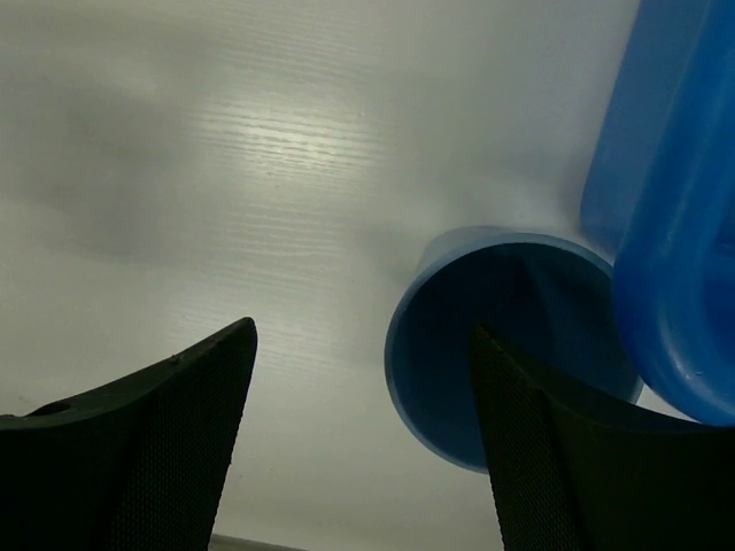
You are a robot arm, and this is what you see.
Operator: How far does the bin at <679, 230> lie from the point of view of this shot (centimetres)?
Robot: 12 centimeters
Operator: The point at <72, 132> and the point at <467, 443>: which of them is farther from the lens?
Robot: the point at <72, 132>
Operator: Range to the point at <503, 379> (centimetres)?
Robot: 11 centimeters
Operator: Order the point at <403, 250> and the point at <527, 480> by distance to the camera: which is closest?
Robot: the point at <527, 480>
